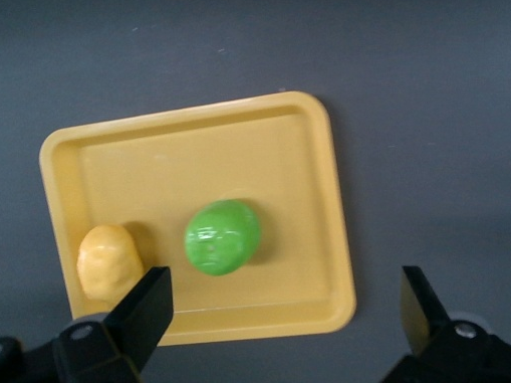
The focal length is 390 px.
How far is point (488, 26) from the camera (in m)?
0.401
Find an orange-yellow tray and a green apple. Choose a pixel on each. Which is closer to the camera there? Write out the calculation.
Orange-yellow tray: at (200, 159), depth ≈ 44.3 cm
Green apple: at (221, 236), depth ≈ 38.0 cm
Depths: 38.0 < 44.3
Closer to the camera: green apple
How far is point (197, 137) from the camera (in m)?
0.441
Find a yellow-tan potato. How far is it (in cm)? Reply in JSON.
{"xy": [108, 259], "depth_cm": 40.7}
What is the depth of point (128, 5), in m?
0.436
